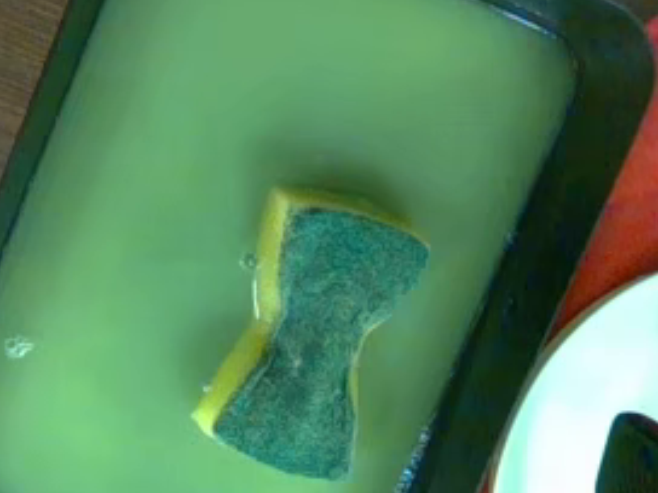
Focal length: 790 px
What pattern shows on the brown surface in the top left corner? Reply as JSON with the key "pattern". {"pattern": "wood grain"}
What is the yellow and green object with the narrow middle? A sponge
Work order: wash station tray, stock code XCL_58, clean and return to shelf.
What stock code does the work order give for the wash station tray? The stock code is XCL_58.
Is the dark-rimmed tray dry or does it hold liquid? It holds cloudy liquid
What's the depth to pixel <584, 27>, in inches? 11.2
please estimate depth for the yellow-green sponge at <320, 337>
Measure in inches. 10.7
